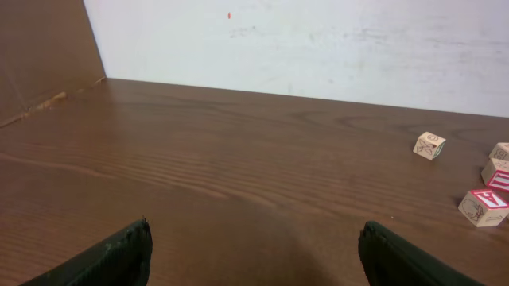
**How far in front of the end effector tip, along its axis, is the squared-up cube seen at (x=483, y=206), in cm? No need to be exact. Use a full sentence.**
Only counting the approach direction, the squared-up cube seen at (x=483, y=206) is forward of the fingertip plane by 15 cm.

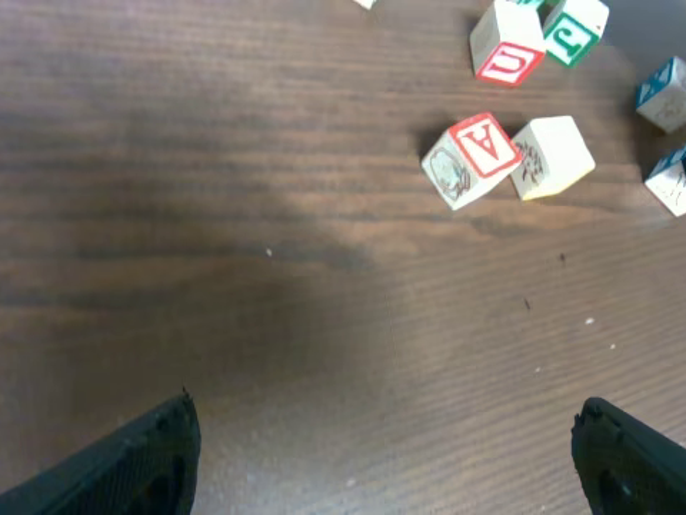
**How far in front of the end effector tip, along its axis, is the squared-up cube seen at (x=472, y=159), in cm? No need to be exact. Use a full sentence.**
Only counting the approach direction, the squared-up cube seen at (x=472, y=159) is forward of the fingertip plane by 14 cm.

